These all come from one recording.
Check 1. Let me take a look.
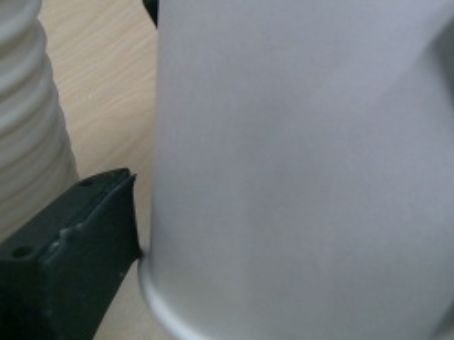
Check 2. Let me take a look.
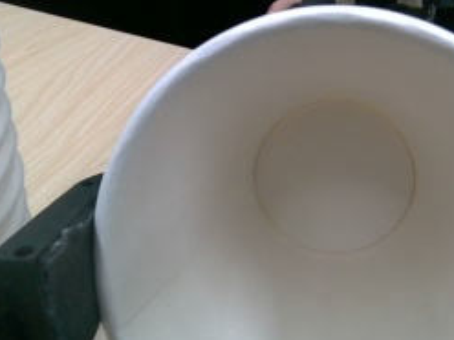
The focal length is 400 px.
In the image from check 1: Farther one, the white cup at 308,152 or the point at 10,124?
point at 10,124

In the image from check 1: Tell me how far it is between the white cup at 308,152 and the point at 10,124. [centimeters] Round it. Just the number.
10

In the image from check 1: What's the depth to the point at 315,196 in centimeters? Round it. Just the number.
6

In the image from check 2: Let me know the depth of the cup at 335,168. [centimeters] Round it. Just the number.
11

